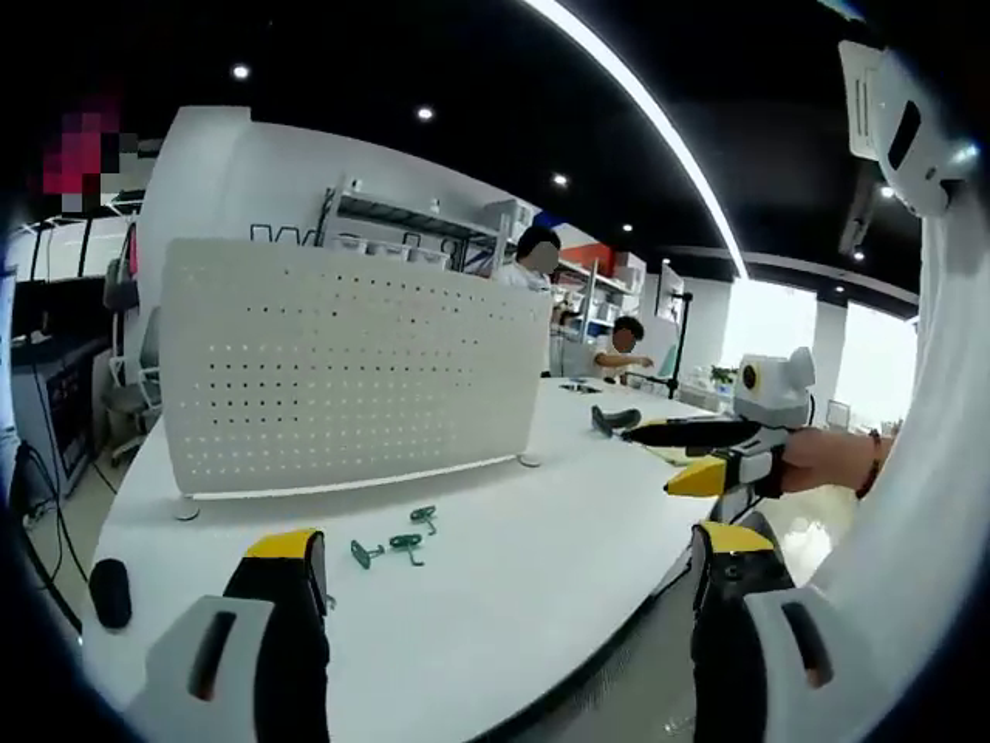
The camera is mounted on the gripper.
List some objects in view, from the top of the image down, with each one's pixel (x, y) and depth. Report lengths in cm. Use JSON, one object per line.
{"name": "metal storage shelf", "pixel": [339, 203], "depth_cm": 193.8}
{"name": "white pegboard", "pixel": [285, 367], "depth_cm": 38.0}
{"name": "green potted plant", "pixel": [721, 378], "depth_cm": 335.5}
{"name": "green metal hook", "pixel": [426, 514], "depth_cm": 45.2}
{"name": "green metal hook", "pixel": [407, 542], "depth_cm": 37.8}

